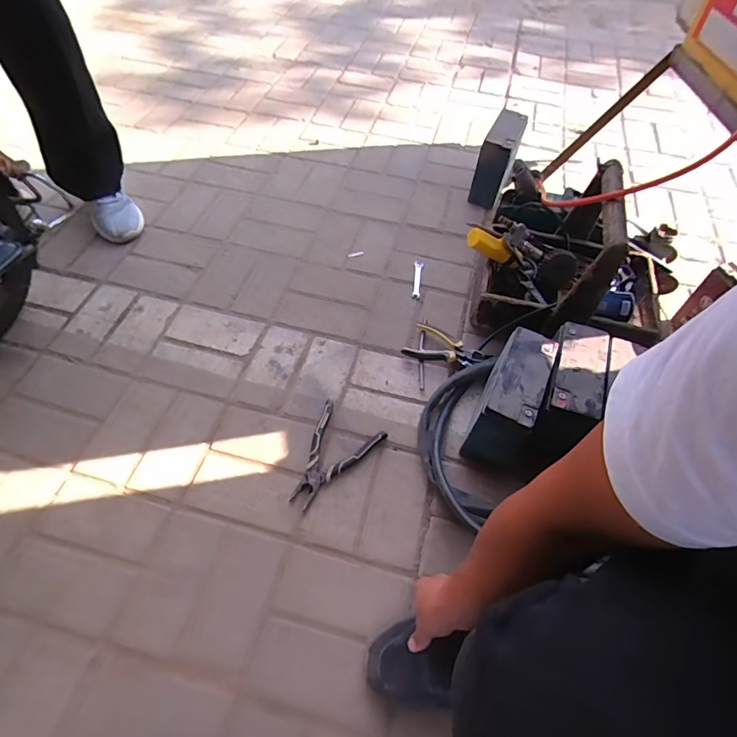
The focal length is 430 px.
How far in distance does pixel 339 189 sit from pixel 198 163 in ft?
1.336

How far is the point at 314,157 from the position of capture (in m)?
1.222

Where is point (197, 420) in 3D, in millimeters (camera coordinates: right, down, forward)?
(-310, 94, 788)

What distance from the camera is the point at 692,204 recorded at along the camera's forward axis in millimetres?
1159

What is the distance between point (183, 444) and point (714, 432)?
0.749 metres

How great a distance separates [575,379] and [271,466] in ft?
1.686

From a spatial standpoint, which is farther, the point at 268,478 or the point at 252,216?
the point at 252,216

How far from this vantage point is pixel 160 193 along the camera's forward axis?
1120 millimetres

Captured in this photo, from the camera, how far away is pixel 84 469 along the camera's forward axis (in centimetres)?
72.8

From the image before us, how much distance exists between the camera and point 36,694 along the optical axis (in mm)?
565

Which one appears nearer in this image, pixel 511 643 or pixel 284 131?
pixel 511 643

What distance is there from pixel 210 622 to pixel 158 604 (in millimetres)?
83

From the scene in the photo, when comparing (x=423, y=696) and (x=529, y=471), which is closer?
(x=423, y=696)

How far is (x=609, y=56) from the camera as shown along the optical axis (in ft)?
5.259

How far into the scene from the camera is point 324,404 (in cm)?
80.0

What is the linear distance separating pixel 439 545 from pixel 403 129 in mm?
1189

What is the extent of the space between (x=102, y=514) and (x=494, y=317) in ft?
2.559

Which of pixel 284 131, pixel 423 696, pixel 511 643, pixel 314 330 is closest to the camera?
pixel 511 643

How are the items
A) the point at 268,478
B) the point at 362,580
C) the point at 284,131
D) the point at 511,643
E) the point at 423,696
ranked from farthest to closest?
the point at 284,131
the point at 268,478
the point at 362,580
the point at 423,696
the point at 511,643

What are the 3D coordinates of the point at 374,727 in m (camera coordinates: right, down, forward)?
(0.007, 0.464, 0.559)

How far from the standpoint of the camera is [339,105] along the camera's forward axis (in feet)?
4.588

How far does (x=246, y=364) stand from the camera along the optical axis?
861 mm

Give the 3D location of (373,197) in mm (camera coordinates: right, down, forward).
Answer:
(14, -453, 1147)
